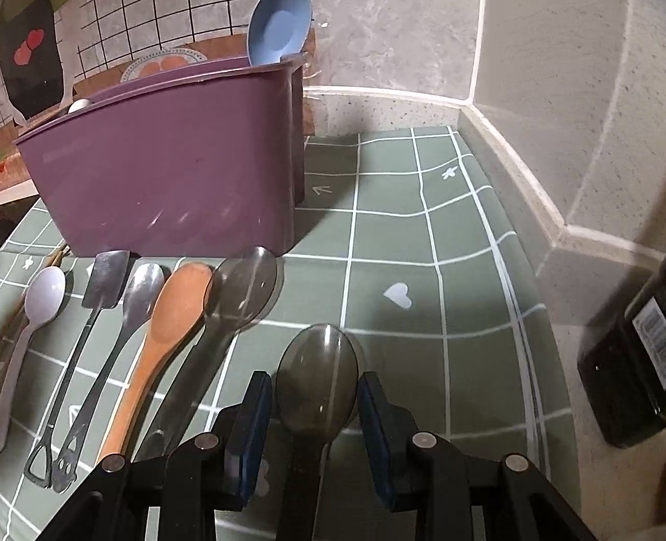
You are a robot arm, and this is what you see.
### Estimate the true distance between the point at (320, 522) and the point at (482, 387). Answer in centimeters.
approx 8.6 cm

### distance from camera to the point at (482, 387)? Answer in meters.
It's about 0.118 m away.

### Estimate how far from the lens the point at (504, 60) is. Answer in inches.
I'd say 6.9 in.

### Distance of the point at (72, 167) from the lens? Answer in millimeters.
About 130 mm.

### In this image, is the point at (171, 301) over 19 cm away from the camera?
No.

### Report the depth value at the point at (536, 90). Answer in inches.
Looks like 5.5 in.

